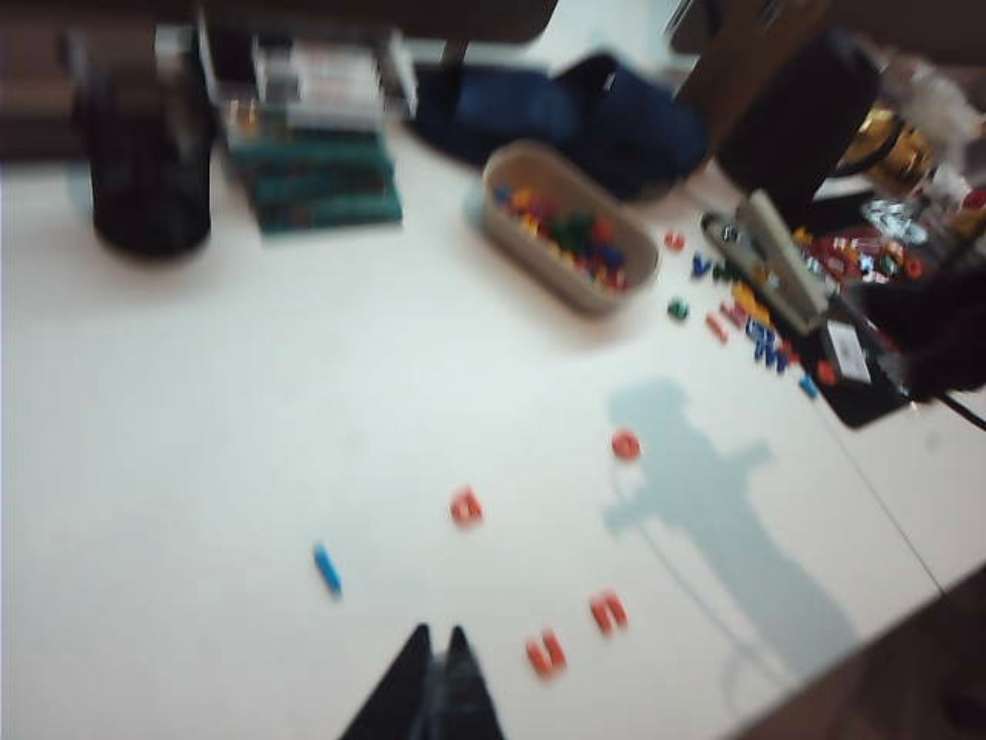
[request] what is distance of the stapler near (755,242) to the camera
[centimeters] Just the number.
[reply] 78.8
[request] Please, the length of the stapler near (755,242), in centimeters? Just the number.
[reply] 15.8
